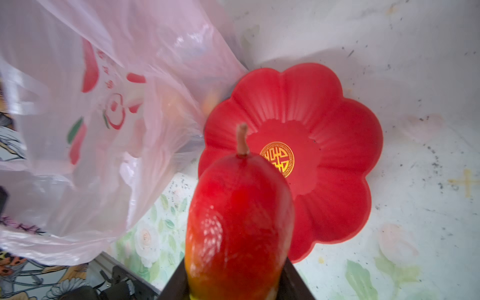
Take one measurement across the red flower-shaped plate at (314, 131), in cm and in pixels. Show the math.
Real size ≈ 23.9 cm
Edge pixels: (232, 92), (368, 217)
Apparent size = √((368 - 232)² + (217 - 92)²) = 185 px
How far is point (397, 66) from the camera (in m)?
0.211
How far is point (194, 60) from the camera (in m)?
0.206
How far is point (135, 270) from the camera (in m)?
0.467
